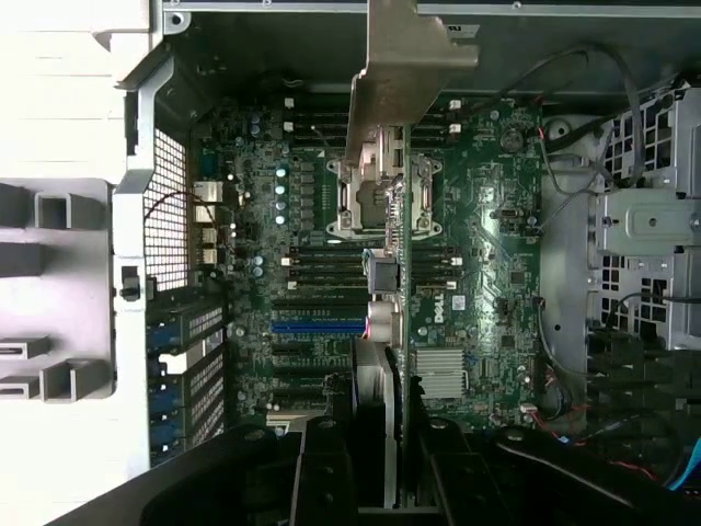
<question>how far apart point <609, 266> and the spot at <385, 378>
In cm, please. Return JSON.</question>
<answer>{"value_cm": 35.3}</answer>
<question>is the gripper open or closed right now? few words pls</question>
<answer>closed on a circuit board</answer>
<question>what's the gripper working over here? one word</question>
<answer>computer</answer>
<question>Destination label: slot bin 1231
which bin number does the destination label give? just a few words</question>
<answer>slot bin 1231</answer>
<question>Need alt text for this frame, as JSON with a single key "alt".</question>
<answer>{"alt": "Wrist camera view of a robot gripper holding a circuit board above an open desktop computer case with a green motherboard"}</answer>
